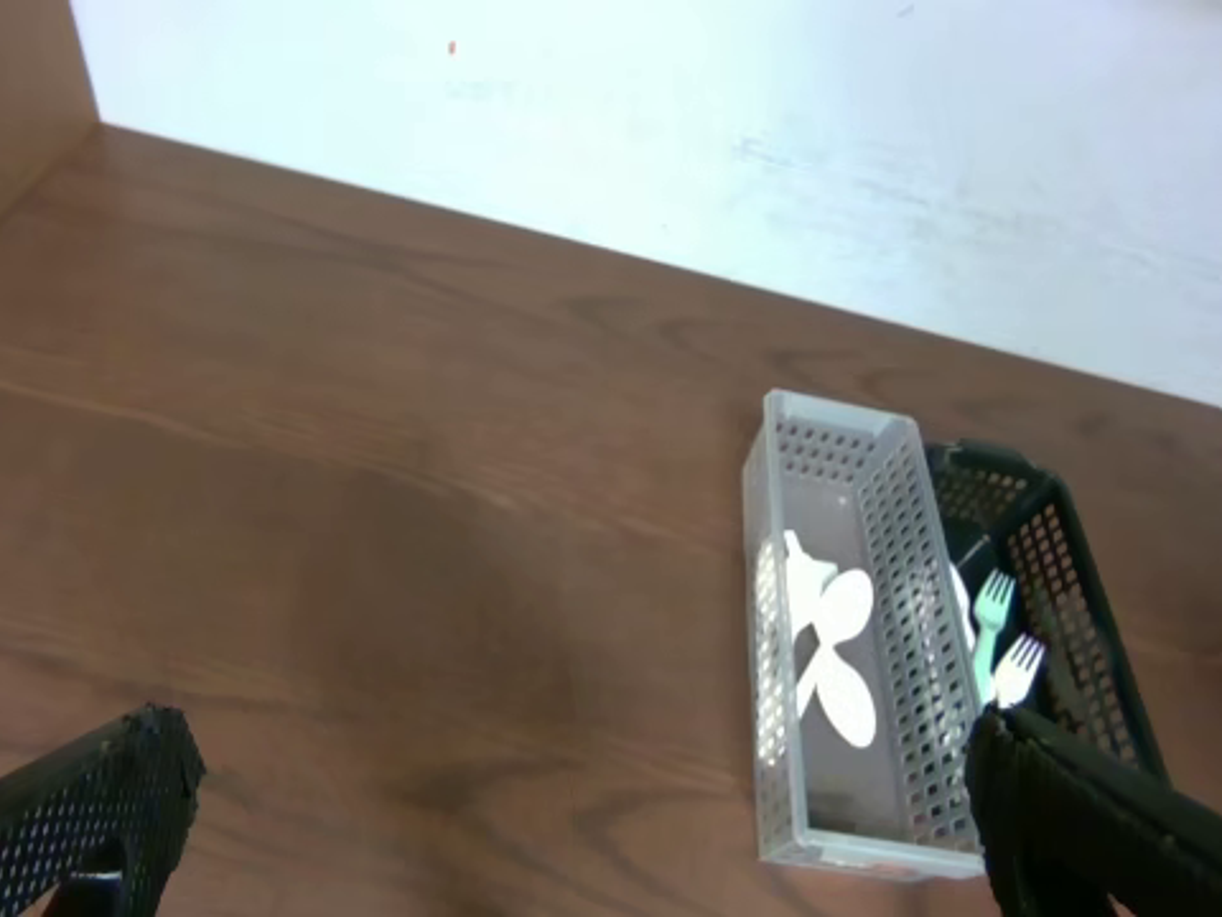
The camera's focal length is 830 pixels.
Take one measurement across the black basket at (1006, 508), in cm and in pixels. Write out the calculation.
True size ≈ 7.8 cm
Edges: (1003, 629), (1104, 594)
Size in pixels = √((1104 − 1003)² + (629 − 594)²) = 107 px
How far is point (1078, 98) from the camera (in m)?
0.685
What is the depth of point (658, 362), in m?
0.780
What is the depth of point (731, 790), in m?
0.541
